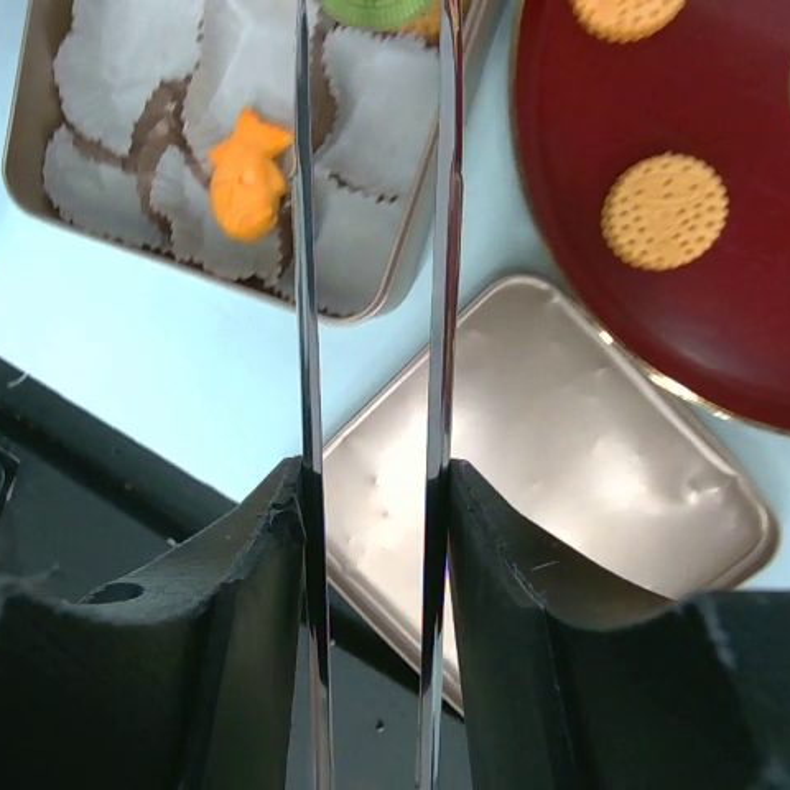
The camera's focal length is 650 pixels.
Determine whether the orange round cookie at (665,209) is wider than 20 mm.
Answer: yes
